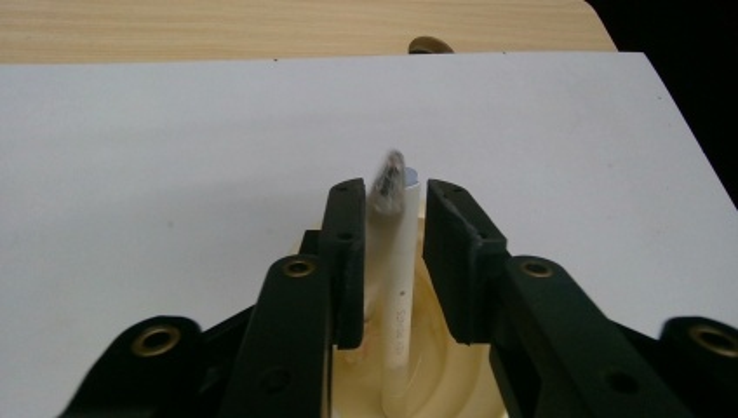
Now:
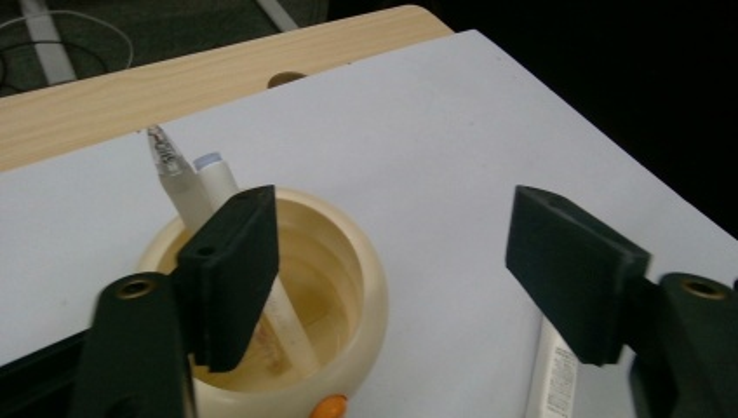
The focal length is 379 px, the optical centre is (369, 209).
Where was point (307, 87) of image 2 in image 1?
[455, 68]
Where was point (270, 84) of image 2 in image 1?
[412, 47]
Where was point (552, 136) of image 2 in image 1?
[689, 208]
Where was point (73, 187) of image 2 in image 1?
[202, 102]
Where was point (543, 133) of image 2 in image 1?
[681, 201]
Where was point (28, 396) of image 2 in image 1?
on the gripper
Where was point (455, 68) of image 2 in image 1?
[610, 94]
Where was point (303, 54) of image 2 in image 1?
[453, 23]
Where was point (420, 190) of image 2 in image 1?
[538, 223]
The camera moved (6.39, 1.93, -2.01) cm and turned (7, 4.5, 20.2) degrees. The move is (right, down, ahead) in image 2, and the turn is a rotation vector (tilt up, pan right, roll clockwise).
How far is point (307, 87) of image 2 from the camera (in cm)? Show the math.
In image 1: (455, 68)
Lens distortion: small
Without the rotation = (455, 68) rotated by (-7, -4.5, -20.2) degrees = (379, 104)
Shift in x = 379 - 307 = 72 px
Pixels from centre = 379 - 369 = 10 px
Depth = (focal length * move right - pixels from centre * move ahead) / shift = (379 * 6.39 - 10 * (-2.01)) / 72 = (2421.81 - (-20.1)) / 72 = 2441.91 / 72 = 33.9 cm
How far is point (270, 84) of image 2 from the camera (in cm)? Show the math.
In image 1: (412, 47)
Lens distortion: small
Without the rotation = (412, 47) rotated by (-7, -4.5, -20.2) degrees = (333, 99)
Shift in x = 333 - 270 = 63 px
Pixels from centre = 333 - 369 = -36 px
Depth = (focal length * move right - pixels from centre * move ahead) / shift = (379 * 6.39 - (-36) * (-2.01)) / 63 = (2421.81 - 72.36) / 63 = 2349.45 / 63 = 37.3 cm
